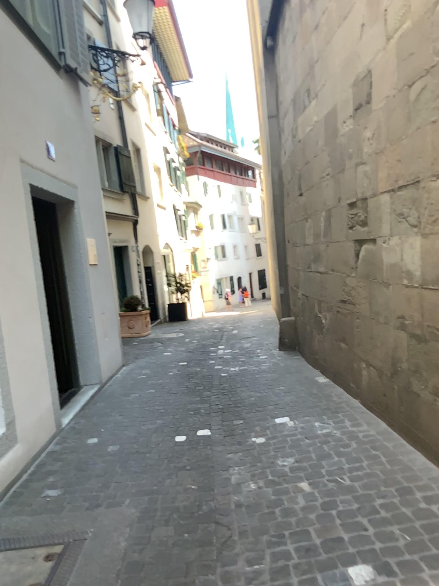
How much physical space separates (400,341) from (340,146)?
1767 millimetres

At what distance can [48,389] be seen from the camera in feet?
12.8

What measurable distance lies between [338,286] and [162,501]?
2.46 m

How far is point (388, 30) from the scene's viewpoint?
3.00 metres

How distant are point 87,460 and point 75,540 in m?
1.06

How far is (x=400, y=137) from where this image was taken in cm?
294

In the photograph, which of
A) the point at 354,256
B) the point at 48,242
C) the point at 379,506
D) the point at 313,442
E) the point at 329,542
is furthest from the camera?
the point at 48,242

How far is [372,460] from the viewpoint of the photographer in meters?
2.94

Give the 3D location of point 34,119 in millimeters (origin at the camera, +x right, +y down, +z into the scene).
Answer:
(-1648, -1523, 4312)

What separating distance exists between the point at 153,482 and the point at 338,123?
3.11 meters

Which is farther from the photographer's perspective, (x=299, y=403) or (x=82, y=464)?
(x=299, y=403)

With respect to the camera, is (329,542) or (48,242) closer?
(329,542)

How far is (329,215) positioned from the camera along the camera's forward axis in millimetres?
4461

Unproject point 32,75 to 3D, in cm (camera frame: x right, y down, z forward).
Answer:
(-167, -192, 433)

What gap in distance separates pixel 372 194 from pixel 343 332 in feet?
4.49

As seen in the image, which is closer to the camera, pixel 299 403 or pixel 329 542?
pixel 329 542

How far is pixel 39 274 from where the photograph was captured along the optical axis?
155 inches

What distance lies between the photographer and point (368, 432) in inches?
133

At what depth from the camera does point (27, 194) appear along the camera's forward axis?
152 inches

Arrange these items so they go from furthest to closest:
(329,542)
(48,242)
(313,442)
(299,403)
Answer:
1. (48,242)
2. (299,403)
3. (313,442)
4. (329,542)

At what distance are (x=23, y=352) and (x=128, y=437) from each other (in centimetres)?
105

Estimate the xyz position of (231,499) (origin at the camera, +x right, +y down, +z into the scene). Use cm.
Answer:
(6, 116, 271)

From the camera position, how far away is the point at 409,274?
2904 millimetres
